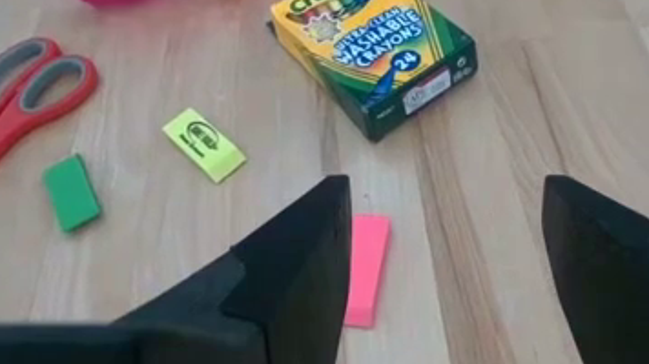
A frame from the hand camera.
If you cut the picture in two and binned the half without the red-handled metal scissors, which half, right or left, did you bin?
Right.
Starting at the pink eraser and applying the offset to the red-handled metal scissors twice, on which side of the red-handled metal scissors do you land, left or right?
Left.
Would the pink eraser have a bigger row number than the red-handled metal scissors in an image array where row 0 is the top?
Yes.
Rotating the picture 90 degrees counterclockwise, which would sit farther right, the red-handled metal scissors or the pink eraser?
The pink eraser.
